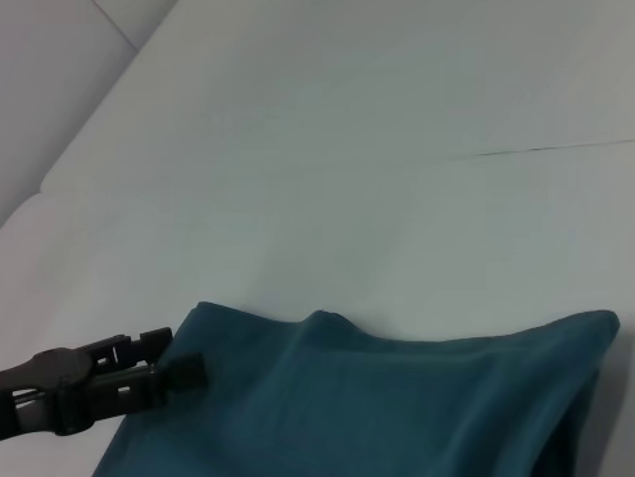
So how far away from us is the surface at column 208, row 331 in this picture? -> 0.472m from the camera.
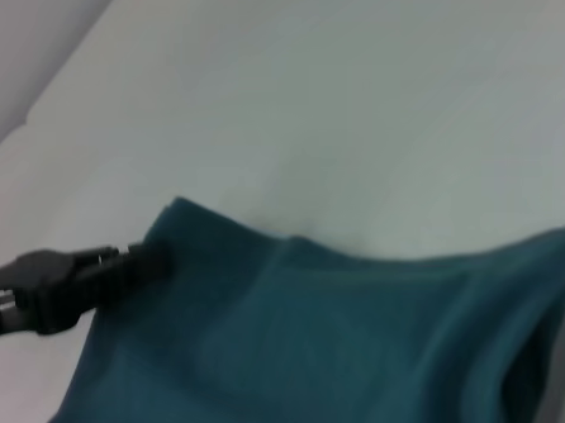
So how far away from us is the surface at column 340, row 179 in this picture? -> 0.459m from the camera.
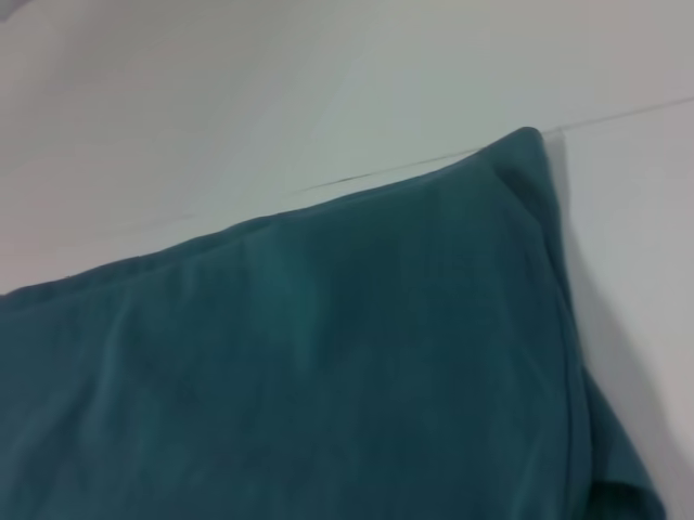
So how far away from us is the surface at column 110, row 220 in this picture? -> 0.477m from the camera.
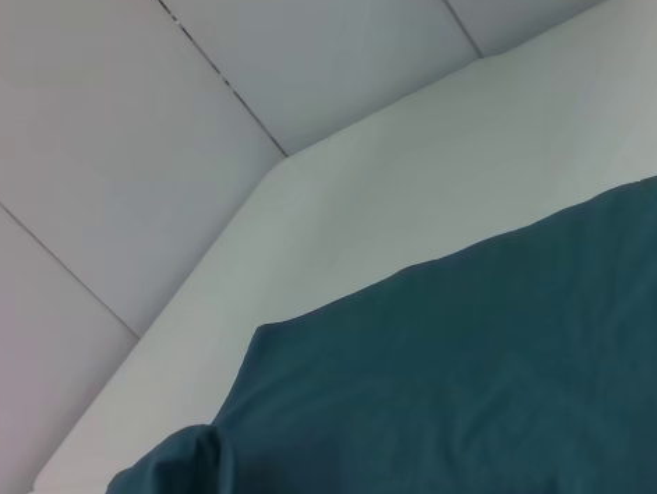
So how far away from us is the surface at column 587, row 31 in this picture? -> 0.874m from the camera.
